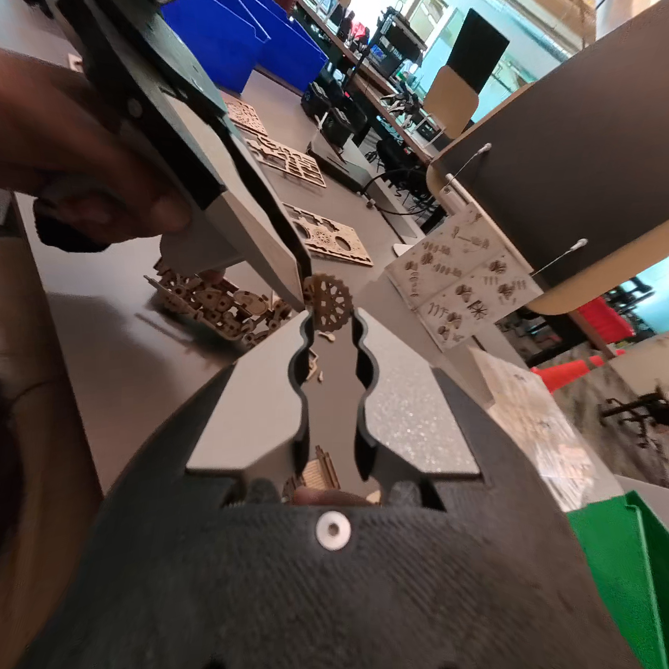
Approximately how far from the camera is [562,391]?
316.5 centimetres

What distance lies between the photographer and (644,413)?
4180mm

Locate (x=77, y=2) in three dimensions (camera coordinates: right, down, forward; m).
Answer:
(-0.084, -0.109, 0.092)

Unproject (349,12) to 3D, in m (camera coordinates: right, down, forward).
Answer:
(0.124, -2.657, 2.336)

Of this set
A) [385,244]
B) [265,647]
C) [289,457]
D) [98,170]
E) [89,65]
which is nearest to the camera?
[265,647]

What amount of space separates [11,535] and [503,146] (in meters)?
0.67

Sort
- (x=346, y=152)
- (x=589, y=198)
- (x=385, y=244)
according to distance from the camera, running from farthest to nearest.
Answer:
(x=346, y=152), (x=385, y=244), (x=589, y=198)

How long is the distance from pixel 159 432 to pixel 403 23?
2.55 meters

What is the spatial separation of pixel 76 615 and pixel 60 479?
0.17 meters

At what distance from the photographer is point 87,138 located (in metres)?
0.12

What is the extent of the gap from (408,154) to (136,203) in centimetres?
220.6

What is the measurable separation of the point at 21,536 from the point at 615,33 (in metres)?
0.86

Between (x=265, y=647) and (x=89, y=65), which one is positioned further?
(x=89, y=65)

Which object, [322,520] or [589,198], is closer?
[322,520]

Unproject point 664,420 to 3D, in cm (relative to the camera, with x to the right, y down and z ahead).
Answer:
(404.8, 105.0, 348.4)

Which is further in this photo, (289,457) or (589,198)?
(589,198)

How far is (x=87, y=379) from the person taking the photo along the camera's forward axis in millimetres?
173

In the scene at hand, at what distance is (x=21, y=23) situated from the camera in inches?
12.12

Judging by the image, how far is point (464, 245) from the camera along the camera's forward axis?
0.44m

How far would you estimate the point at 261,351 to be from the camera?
0.329ft

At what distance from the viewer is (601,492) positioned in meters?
0.51

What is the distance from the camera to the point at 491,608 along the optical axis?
0.137 ft

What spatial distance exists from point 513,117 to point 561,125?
0.229 ft
